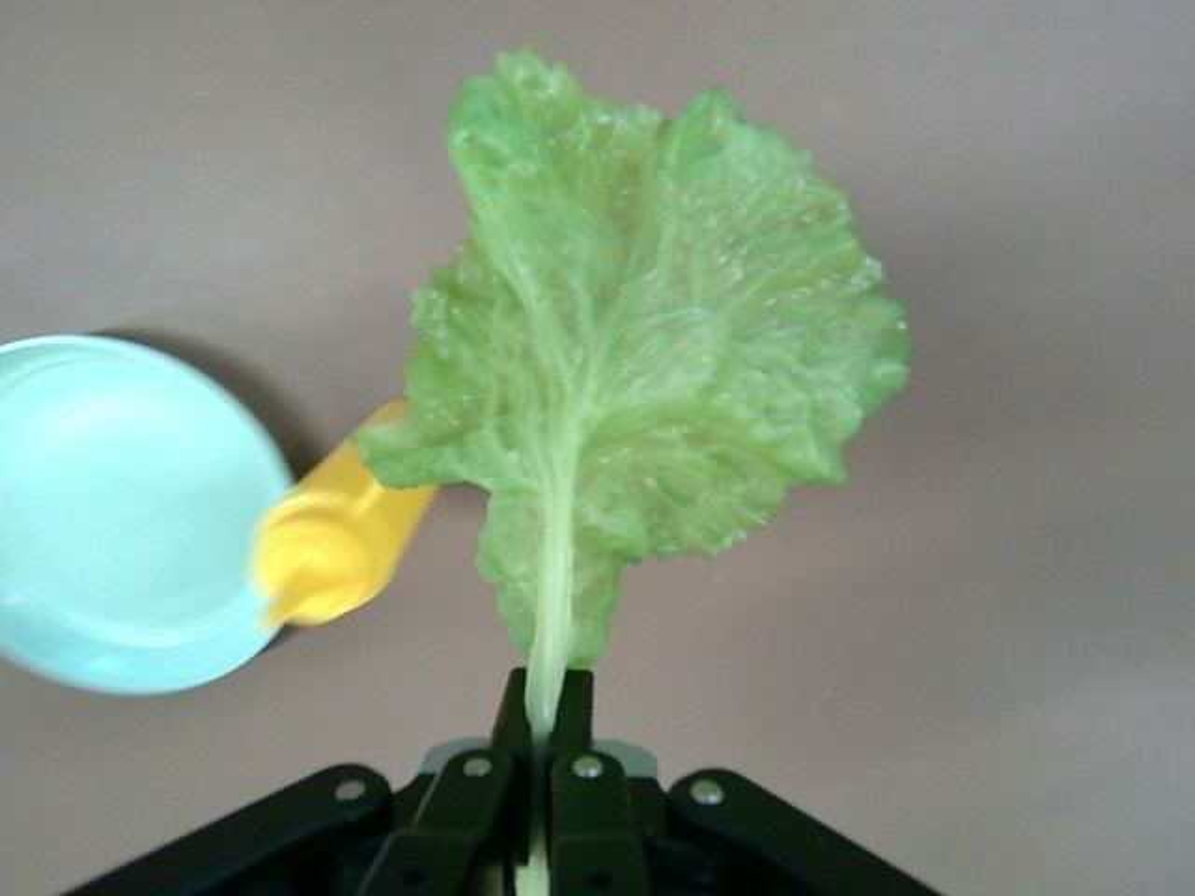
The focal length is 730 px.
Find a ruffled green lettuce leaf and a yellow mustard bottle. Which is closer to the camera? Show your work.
Ruffled green lettuce leaf: at (635, 374), depth ~ 15.4 cm
Yellow mustard bottle: at (337, 551), depth ~ 23.9 cm
Compare the depths: 15.4 < 23.9
Closer: ruffled green lettuce leaf
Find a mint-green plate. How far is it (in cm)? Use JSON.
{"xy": [112, 504], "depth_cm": 38.3}
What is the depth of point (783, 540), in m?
0.409
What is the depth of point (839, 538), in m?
0.409
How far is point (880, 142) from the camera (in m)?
0.346
